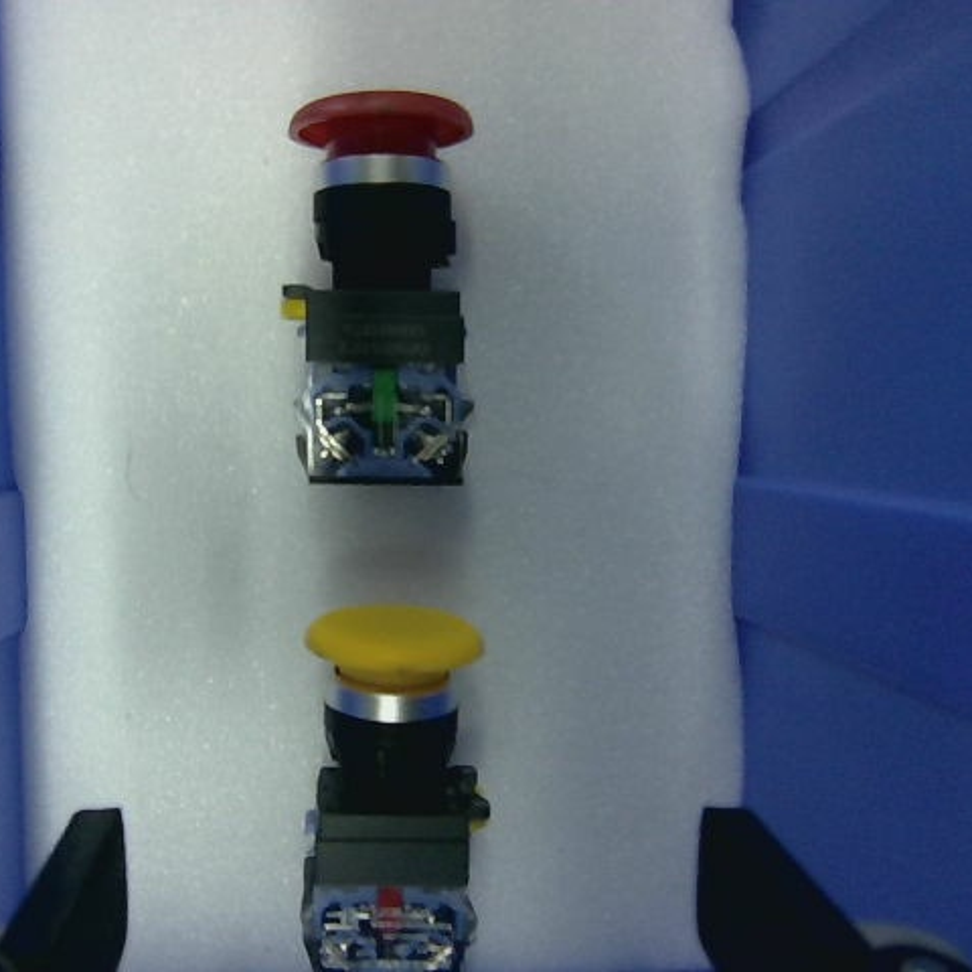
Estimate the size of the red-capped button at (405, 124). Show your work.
Actual size ≈ 3.7 cm
Edges: (290, 124), (470, 124)
Size in the image = 470 − 290 = 180 px
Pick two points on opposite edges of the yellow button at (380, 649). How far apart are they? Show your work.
Actual size ≈ 3.6 cm
Edges: (310, 649), (480, 649)
Size in the image = 480 − 310 = 170 px
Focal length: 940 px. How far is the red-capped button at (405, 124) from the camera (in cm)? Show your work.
Distance from the camera = focal length × actual size / size in the image = 940 × 3.7 / 180 = 19.3 cm
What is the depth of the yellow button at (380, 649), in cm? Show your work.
Distance from the camera = focal length × actual size / size in the image = 940 × 3.6 / 170 = 19.9 cm
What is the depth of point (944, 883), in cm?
15.1
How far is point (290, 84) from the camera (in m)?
0.217
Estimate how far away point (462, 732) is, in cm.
22.6
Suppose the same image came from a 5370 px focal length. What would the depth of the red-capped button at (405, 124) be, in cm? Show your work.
Distance from the camera = focal length × actual size / size in the image = 5370 × 3.7 / 180 = 110.4 cm
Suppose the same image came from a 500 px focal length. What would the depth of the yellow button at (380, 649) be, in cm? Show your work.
Distance from the camera = focal length × actual size / size in the image = 500 × 3.6 / 170 = 10.6 cm
